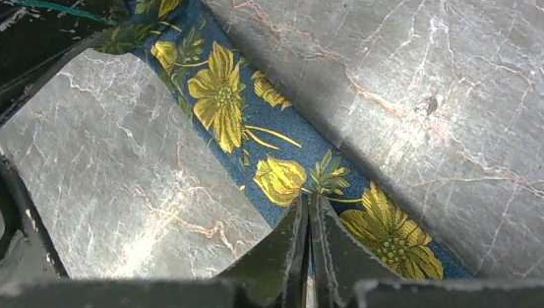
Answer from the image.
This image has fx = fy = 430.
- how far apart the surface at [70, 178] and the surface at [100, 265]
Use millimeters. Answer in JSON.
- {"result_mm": 56}
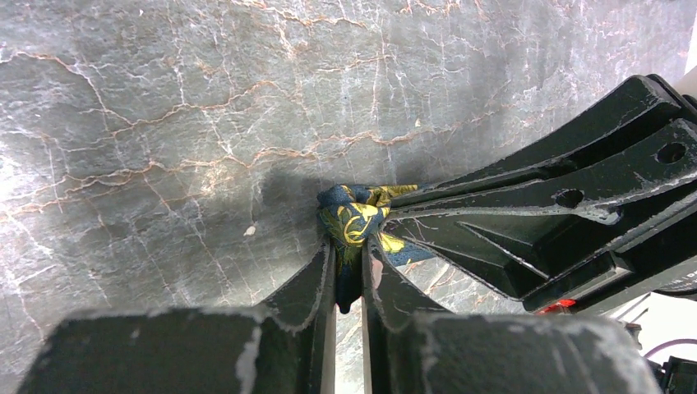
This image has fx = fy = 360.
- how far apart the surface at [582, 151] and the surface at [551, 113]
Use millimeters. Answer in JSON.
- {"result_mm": 175}
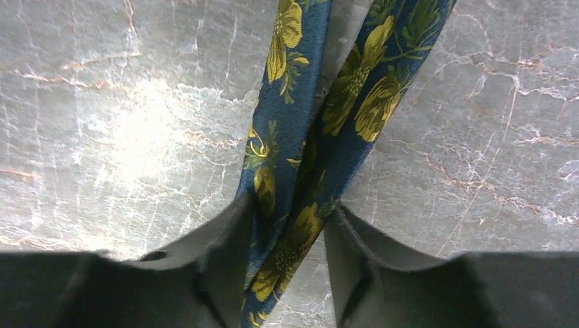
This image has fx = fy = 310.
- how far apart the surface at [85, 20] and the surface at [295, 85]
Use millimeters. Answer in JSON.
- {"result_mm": 96}
